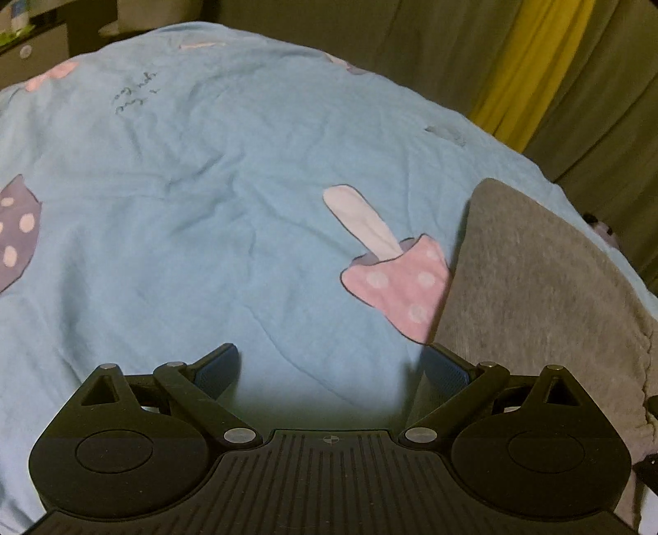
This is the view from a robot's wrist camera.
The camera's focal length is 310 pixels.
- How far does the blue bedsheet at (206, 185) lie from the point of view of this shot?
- 22.6 centimetres
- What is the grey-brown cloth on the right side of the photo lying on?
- The grey-brown cloth is lying on the light blue bedding.
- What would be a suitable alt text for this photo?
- A black robot gripper reaches over light blue bedding with a mushroom print and a grey-brown cloth on top.
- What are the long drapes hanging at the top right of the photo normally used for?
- Covering a window
